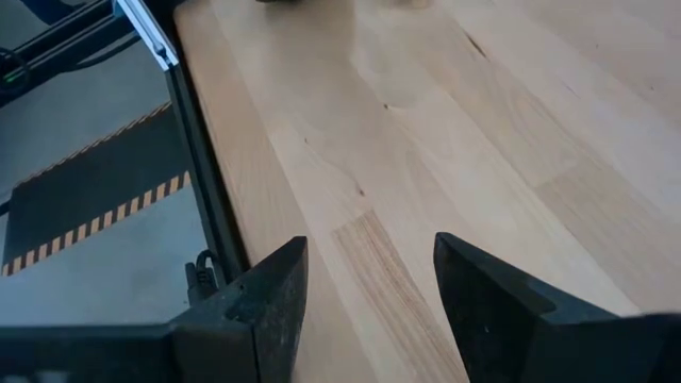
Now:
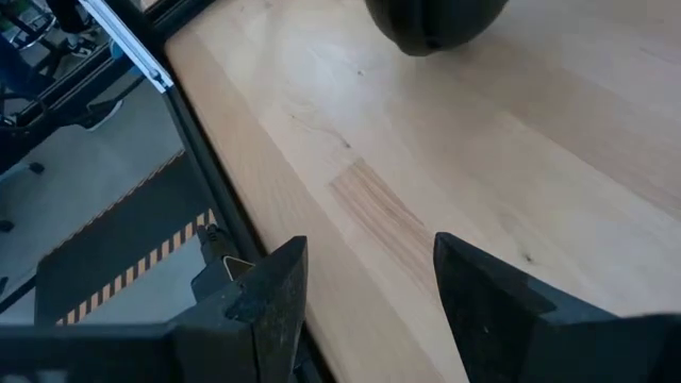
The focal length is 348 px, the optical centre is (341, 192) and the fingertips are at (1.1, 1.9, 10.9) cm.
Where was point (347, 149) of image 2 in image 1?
[360, 196]
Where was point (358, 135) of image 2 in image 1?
[374, 183]
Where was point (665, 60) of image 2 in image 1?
out of view
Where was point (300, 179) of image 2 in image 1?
[304, 217]
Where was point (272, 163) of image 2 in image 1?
[277, 190]
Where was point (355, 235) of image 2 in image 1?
[354, 298]
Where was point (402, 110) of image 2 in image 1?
[425, 165]
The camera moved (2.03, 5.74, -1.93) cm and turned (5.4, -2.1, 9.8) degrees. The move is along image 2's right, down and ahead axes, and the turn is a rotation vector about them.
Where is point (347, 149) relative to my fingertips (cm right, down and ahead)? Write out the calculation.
Match in image 1: (360, 196)
Lens distortion: small
Without the rotation = (360, 196) rotated by (-5.4, 2.1, -9.8) degrees = (376, 224)
Shift in y = 224 - 149 = 75 px
Pixels from centre = 224 - 192 = 32 px
Depth = (focal length * move down - pixels from centre * move ahead) / shift = (348 * 5.74 - 32 * (-1.93)) / 75 = (1997.52 - (-61.76)) / 75 = 2059.28 / 75 = 27.5 cm
Right of the camera = (x - centre x) * depth / focal length = (347 - 341) * 27.5 / 348 = 0.5 cm
Down from the camera = (y - centre y) * depth / focal length = (149 - 192) * 27.5 / 348 = -3.4 cm
Offset = (right, down, depth) - fingertips = (0.5, -3.4, 27.5) - (1.1, 1.9, 10.9) = (-0.6, -5.3, 16.6) cm
Between the fingers? no
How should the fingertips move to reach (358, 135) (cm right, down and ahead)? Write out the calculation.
Match in image 1: (374, 183)
Lens distortion: small
Without the rotation = (374, 183) rotated by (-5.4, 2.1, -9.8) degrees = (388, 209)
Shift in y = 209 - 135 = 74 px
Pixels from centre = 209 - 192 = 17 px
Depth = (focal length * move down - pixels from centre * move ahead) / shift = (348 * 5.74 - 17 * (-1.93)) / 74 = (1997.52 - (-32.81)) / 74 = 2030.33 / 74 = 27.4 cm
Right of the camera = (x - centre x) * depth / focal length = (358 - 341) * 27.4 / 348 = 1.3 cm
Down from the camera = (y - centre y) * depth / focal length = (135 - 192) * 27.4 / 348 = -4.5 cm
Offset = (right, down, depth) - fingertips = (1.3, -4.5, 27.4) - (1.1, 1.9, 10.9) = (0.2, -6.4, 16.5) cm
Between the fingers? no
